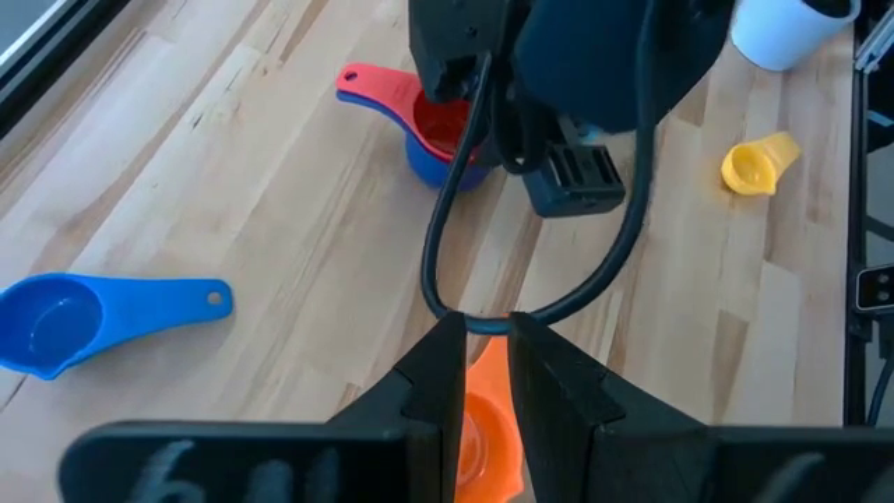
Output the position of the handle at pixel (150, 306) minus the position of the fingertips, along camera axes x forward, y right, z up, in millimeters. (186, -208, -15)
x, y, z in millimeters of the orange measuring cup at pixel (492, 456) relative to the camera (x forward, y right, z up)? (306, 29, -136)
